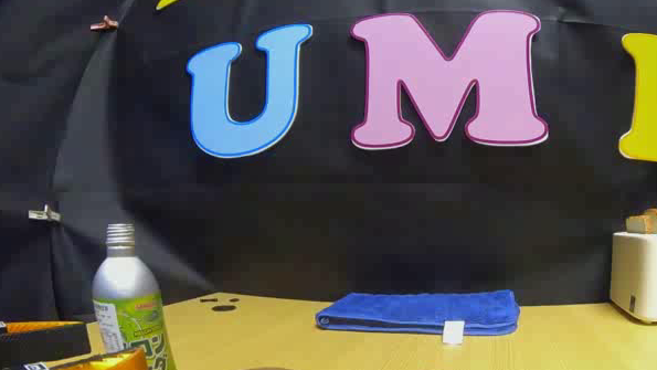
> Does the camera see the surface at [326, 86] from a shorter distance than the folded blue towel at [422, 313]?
no
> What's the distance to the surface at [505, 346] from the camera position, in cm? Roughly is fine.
39 centimetres
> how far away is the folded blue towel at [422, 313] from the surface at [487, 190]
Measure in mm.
288 millimetres
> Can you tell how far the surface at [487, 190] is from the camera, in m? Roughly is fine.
0.62 metres
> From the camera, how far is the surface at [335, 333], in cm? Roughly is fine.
54 centimetres
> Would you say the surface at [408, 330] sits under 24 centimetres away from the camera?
no
